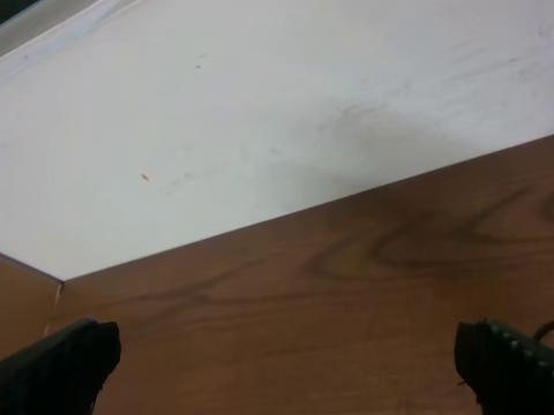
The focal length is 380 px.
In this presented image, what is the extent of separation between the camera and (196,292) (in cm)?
58.4

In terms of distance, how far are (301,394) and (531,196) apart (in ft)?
1.179

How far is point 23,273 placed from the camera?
68.1 cm

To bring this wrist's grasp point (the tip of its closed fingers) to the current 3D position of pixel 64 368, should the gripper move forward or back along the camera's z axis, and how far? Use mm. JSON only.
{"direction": "back", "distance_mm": 19}

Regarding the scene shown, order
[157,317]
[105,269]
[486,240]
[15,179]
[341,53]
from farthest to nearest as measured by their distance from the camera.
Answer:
1. [105,269]
2. [157,317]
3. [15,179]
4. [486,240]
5. [341,53]

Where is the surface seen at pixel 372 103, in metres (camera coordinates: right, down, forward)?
(0.108, -0.118, 0.421)

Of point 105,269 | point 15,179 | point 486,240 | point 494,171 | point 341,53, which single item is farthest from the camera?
point 105,269

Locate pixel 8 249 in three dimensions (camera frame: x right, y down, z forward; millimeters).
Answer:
(-457, 72, 648)

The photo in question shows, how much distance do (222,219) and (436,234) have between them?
316mm

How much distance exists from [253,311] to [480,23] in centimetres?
42.8

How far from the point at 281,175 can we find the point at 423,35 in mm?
242

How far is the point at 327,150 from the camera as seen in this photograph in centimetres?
48.0

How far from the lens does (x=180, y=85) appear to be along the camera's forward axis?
39.8 centimetres

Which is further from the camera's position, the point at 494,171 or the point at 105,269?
the point at 105,269

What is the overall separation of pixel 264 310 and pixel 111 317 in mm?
292

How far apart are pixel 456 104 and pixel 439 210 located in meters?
0.134

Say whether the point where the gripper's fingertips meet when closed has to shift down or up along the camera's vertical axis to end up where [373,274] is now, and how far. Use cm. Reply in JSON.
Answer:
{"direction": "down", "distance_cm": 5.2}

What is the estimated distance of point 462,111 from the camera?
1.420ft

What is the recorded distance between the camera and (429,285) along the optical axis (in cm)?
43.4

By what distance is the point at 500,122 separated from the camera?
1.467 feet

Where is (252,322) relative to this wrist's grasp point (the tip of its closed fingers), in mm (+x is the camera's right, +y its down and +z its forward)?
(-36, 123, 418)

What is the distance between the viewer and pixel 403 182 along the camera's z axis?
0.524 m

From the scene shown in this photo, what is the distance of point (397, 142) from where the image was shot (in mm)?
470

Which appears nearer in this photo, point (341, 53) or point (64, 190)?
point (341, 53)

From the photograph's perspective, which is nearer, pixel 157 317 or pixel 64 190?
pixel 64 190

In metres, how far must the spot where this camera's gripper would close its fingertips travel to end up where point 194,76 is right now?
0.351

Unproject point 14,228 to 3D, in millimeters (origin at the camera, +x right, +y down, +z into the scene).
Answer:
(-414, 34, 599)
